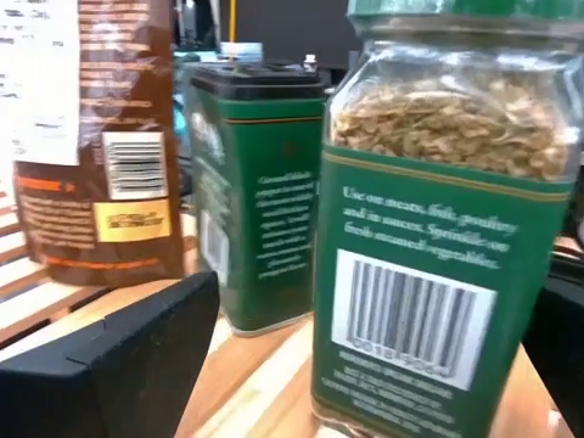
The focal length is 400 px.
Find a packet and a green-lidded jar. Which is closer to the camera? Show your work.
Packet: pixel (69, 59), depth ≈ 12.8 cm
Green-lidded jar: pixel (456, 123), depth ≈ 6.4 cm
Comparison: 6.4 < 12.8
Closer to the camera: green-lidded jar
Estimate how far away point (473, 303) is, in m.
0.07
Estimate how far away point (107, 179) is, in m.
0.14
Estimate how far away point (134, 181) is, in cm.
14.1
